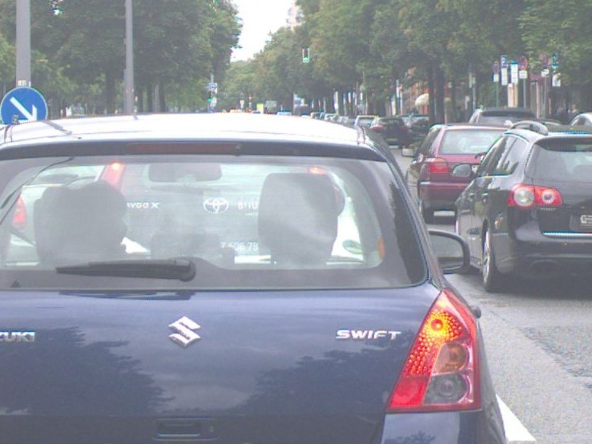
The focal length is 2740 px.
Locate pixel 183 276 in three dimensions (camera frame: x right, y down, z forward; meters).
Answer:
(-0.29, 0.14, 7.16)

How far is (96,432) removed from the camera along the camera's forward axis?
22.1ft

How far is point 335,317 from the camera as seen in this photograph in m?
6.78

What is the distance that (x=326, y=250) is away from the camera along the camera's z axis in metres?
7.11

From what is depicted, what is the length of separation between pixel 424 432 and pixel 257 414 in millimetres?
425

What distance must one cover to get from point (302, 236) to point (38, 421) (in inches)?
32.5

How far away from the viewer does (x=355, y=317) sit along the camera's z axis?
6794 millimetres

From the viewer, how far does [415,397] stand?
683cm

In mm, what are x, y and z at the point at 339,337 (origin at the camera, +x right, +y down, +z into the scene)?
(108, 284, 6827)

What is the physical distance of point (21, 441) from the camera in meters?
6.78

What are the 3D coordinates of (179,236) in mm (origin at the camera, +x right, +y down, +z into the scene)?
(-289, 34, 6793)

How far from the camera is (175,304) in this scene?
22.2 feet

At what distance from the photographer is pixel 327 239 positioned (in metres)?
7.20

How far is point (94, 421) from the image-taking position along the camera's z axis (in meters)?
6.72
